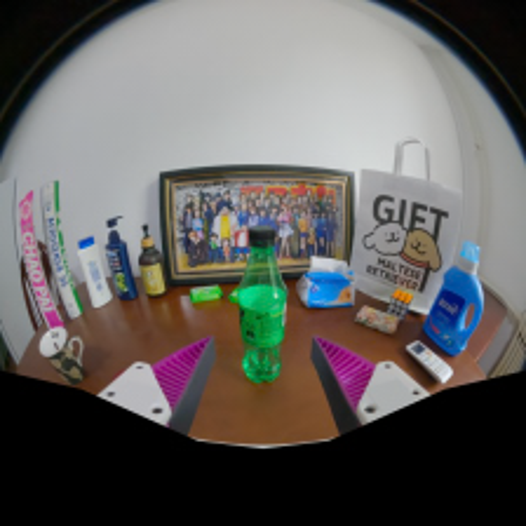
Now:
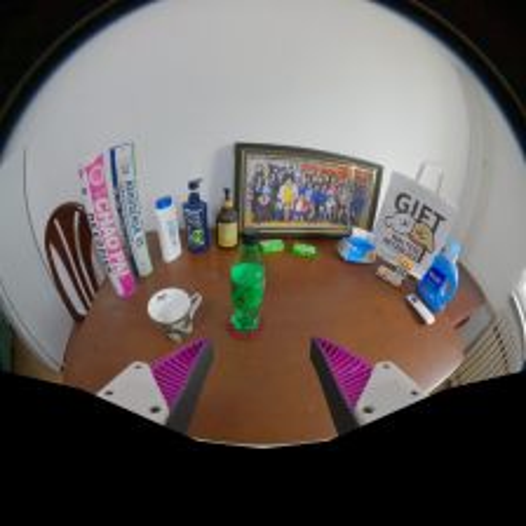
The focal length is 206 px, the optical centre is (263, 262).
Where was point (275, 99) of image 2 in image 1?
[205, 118]
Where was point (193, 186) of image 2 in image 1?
[111, 224]
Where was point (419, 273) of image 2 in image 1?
[424, 306]
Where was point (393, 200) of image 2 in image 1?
[370, 210]
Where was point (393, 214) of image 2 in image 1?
[373, 229]
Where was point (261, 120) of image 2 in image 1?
[191, 145]
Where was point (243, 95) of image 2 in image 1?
[171, 121]
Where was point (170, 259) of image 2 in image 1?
[97, 305]
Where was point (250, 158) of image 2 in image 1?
[177, 189]
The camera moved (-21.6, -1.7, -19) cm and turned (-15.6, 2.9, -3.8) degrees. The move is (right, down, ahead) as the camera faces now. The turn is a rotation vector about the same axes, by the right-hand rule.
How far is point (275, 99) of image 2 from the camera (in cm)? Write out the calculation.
Same point in image 1: (205, 118)
Lens distortion: too large to triangulate
Estimated depth ≈ 55.6 cm
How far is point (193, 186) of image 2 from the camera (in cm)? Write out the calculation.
Same point in image 1: (111, 224)
Lens distortion: too large to triangulate
Estimated depth ≈ 55.6 cm
